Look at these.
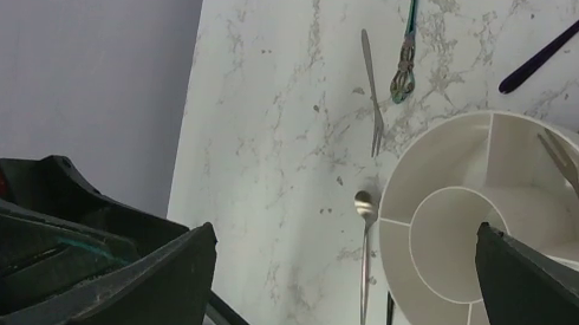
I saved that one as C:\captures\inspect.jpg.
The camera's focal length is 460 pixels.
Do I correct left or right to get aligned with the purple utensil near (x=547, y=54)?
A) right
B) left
A
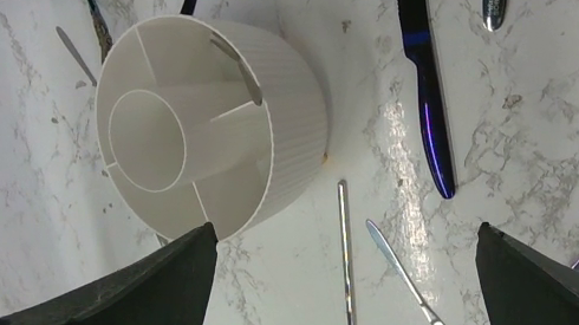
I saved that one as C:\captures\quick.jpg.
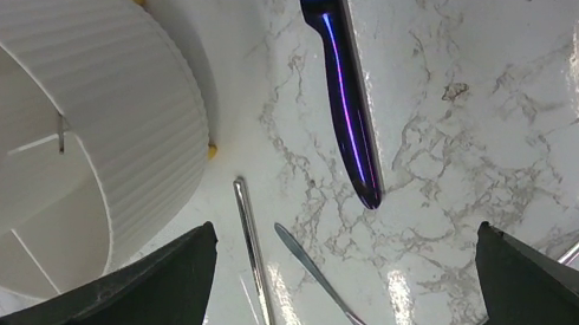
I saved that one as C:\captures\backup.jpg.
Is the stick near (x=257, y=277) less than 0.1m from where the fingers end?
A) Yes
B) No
B
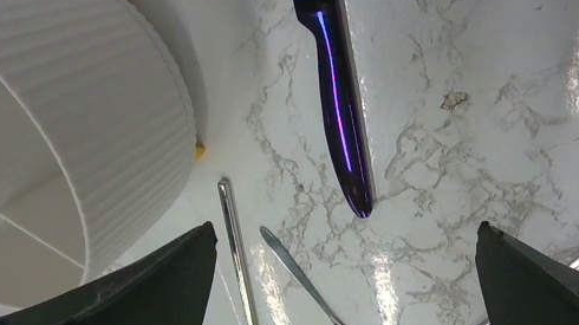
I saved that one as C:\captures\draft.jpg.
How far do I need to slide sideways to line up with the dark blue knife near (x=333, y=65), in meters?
left: 0.005m
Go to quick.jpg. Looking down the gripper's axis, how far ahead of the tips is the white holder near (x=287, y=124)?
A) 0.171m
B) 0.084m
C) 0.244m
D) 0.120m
D
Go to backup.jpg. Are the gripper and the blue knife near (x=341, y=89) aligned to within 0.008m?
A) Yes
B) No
B
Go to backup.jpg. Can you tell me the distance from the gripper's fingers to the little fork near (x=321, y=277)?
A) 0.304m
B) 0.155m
B
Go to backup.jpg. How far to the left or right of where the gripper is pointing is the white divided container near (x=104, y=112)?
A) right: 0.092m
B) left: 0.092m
B
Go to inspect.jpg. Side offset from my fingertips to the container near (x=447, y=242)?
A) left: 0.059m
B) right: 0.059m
B
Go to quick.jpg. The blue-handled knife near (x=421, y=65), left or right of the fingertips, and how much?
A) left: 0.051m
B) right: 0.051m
B
